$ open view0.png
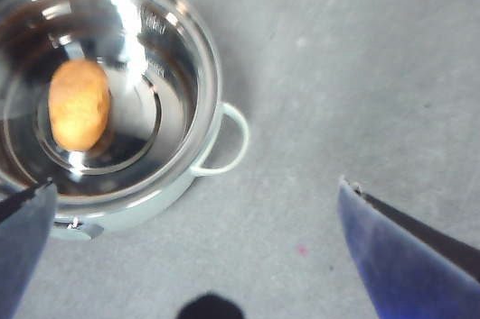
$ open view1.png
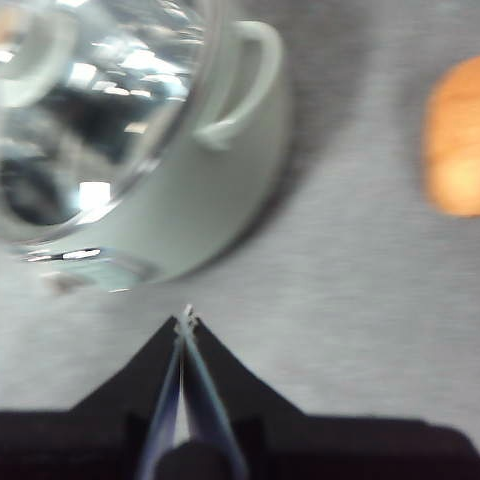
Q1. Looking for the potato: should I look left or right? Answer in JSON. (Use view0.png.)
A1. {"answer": "left"}

